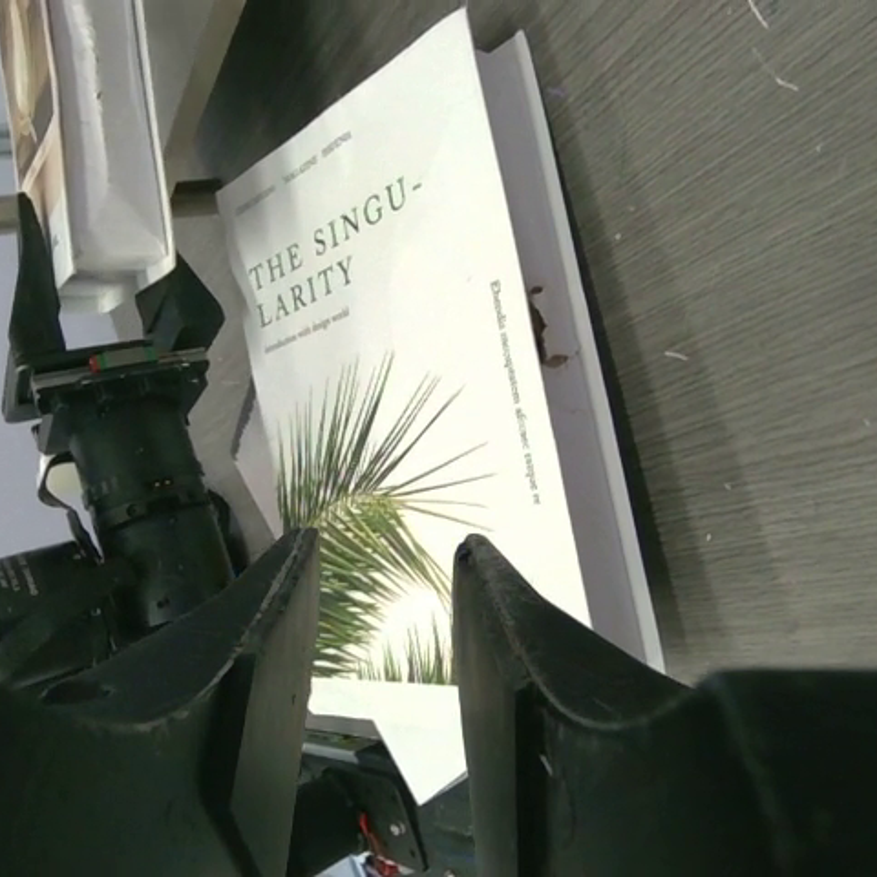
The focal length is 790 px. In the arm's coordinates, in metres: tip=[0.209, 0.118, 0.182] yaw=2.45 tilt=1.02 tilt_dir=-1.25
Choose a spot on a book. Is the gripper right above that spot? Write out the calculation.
Book: at (70, 41)
Going straight down, the gripper lands at: (844, 376)
Error right in the picture ≈ -0.255 m
Error up in the picture ≈ 0.101 m
Picture right, in the arm's axes = (cos(yaw), sin(yaw)) = (cos(2.45), sin(2.45)) = (-0.770, 0.638)
Picture up, in the arm's axes = (-sin(yaw), cos(yaw)) = (-0.638, -0.770)
Move = error right × picture right + error up × picture up = -0.255 × (-0.770, 0.638) + 0.101 × (-0.638, -0.770) = (0.132, -0.240) m
Target = tip + move = (0.209, 0.118) + (0.132, -0.240) = (0.341, -0.122) m
Length of the move = √(0.132² + (-0.240)²) = 0.274 m
Lined up (within 0.02 m)? 0.274 ≥ 0.02, so no
